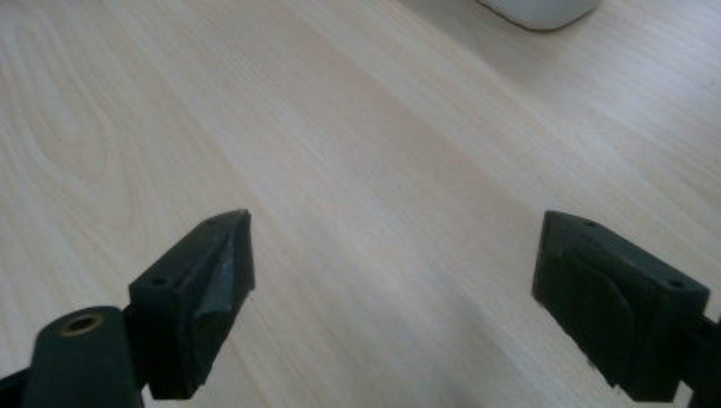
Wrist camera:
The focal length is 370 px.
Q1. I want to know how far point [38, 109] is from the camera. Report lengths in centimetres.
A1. 17.4

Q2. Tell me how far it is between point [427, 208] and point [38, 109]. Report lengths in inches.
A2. 7.4

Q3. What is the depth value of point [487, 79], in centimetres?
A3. 18.5

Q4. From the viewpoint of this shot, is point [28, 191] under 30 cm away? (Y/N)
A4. Y

